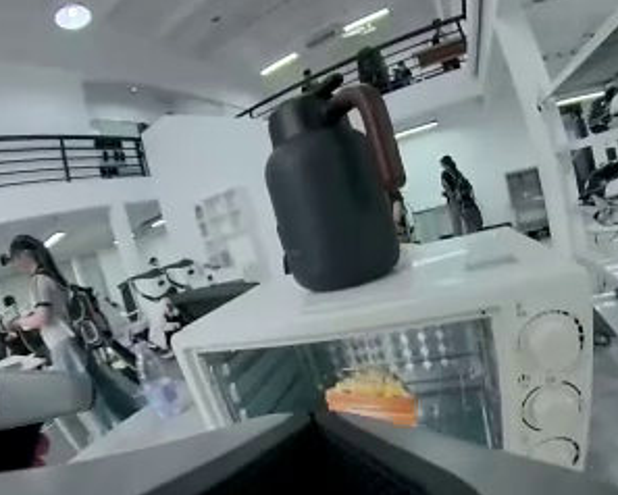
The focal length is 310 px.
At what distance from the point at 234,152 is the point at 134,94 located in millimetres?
2850

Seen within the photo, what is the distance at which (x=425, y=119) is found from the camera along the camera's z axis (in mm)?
4754

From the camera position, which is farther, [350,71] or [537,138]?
[350,71]

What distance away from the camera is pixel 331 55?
5.430 m

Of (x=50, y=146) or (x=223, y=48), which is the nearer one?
(x=50, y=146)

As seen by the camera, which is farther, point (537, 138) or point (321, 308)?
point (537, 138)

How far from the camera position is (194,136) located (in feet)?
15.103

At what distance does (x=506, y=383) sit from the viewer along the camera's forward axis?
222mm

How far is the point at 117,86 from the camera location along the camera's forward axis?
492.8cm

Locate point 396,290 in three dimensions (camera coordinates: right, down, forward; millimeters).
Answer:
(82, 40, 285)

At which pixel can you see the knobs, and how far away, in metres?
(554, 410), 0.200 metres

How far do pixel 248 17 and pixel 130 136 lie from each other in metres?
3.187

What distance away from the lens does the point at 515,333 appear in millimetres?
213

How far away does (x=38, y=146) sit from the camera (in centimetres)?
377.5

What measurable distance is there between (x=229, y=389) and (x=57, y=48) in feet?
20.000

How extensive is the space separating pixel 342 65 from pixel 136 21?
3736 mm

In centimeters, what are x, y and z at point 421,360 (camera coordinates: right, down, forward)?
(19.0, 19.2, 49.4)

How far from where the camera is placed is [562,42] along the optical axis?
109.97 inches
